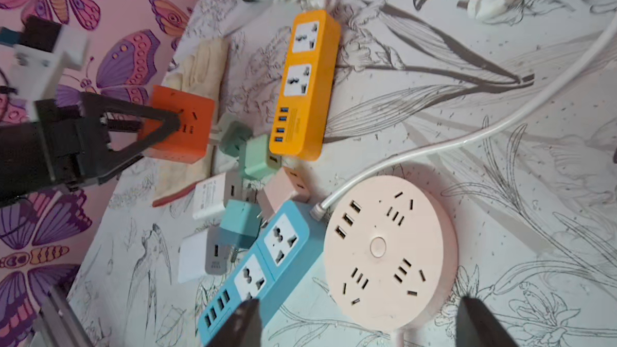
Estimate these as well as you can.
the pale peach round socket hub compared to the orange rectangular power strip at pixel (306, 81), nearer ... The pale peach round socket hub.
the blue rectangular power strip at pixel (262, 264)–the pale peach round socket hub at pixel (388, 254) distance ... 5.4 inches.
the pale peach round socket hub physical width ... 4.4 inches.
